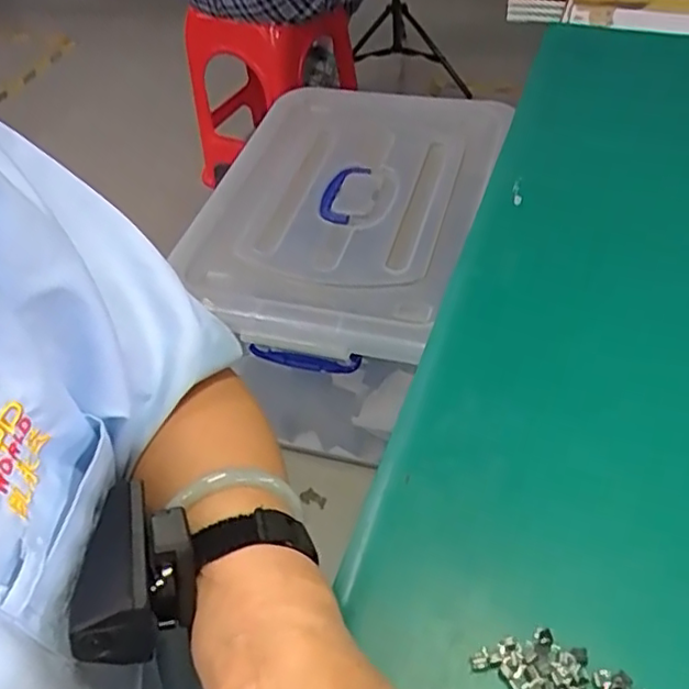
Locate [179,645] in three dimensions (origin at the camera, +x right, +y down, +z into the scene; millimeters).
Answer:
(-94, 172, 381)

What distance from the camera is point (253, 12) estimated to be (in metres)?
1.433

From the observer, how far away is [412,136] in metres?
1.203

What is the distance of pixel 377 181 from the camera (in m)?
1.143

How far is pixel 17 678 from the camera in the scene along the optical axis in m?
0.211

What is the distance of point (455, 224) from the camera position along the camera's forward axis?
3.996 ft

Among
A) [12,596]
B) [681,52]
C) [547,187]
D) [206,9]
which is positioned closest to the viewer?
[12,596]

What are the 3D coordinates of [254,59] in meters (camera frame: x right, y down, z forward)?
(-0.206, -0.649, 1.527)

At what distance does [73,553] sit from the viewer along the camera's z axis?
0.838 feet

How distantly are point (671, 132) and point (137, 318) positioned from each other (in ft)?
2.550

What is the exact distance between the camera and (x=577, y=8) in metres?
0.706

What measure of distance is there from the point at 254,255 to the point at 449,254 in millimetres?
402

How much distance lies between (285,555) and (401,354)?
0.630 metres

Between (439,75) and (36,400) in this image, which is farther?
(439,75)

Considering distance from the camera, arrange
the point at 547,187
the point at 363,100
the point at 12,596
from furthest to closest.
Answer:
1. the point at 363,100
2. the point at 547,187
3. the point at 12,596

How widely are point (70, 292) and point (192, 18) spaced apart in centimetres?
150.6

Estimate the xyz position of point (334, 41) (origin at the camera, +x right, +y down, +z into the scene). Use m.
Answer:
(-0.025, -0.776, 1.713)

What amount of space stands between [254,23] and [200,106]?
35.4 centimetres

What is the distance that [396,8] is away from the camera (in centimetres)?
211.7

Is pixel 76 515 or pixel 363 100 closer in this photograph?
pixel 76 515

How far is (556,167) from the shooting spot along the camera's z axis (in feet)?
3.412

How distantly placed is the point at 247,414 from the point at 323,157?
39.70 inches

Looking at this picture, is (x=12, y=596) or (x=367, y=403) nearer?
(x=12, y=596)
